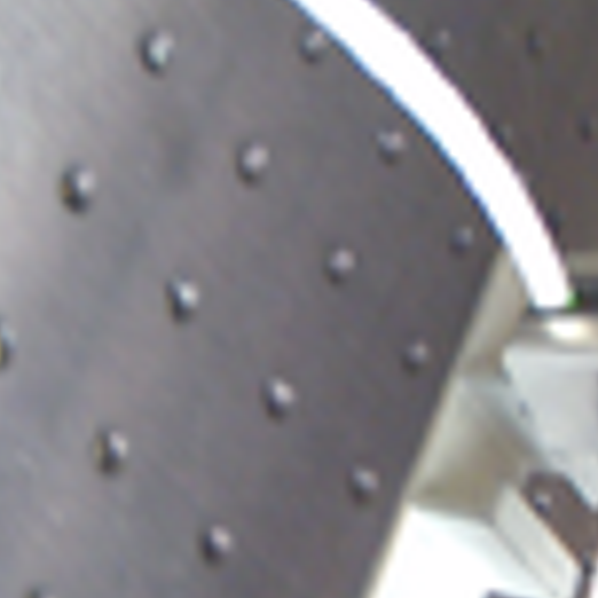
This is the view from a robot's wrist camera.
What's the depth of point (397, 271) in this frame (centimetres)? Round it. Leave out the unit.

18

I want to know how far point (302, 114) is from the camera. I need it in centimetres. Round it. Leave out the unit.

16

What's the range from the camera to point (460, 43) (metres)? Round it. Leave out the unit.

0.19

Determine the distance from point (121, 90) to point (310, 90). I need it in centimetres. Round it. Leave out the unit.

4

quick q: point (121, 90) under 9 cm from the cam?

No

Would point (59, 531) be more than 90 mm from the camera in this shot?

Yes

